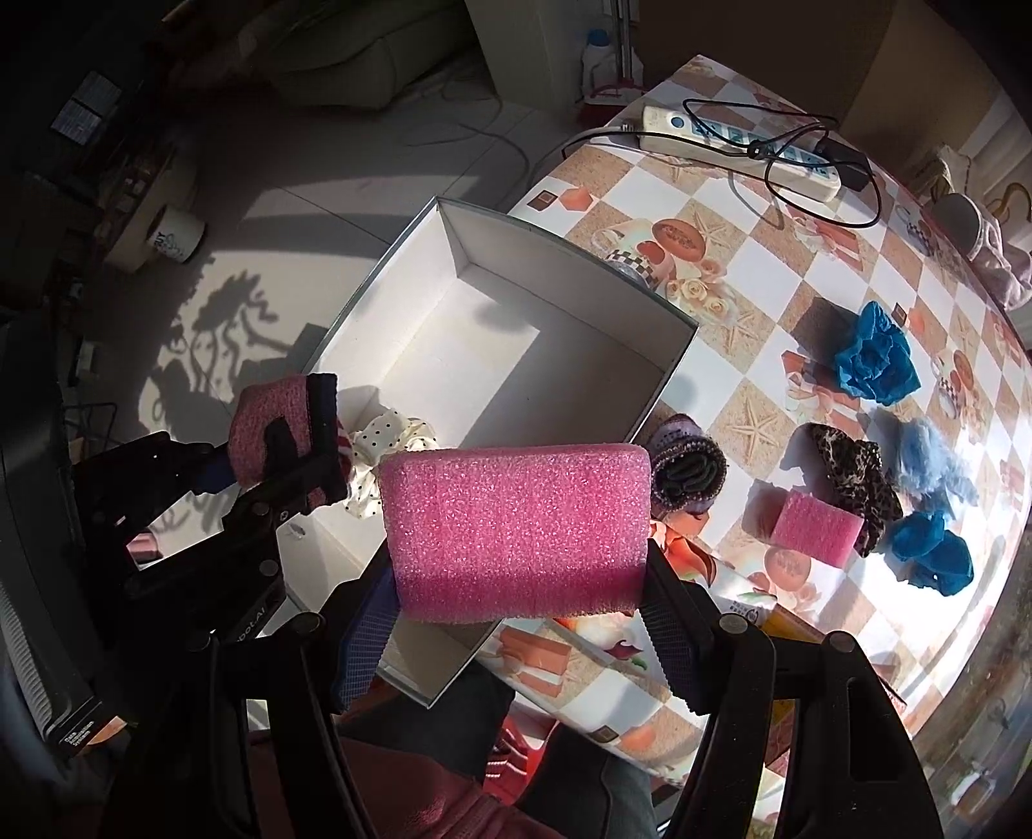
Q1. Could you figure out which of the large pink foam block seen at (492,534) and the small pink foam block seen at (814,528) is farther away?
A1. The small pink foam block

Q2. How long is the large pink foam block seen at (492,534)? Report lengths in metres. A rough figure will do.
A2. Around 0.07 m

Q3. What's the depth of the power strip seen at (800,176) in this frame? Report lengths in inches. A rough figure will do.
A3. Around 10 in

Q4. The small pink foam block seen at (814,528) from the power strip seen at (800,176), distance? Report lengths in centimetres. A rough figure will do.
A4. Around 34 cm

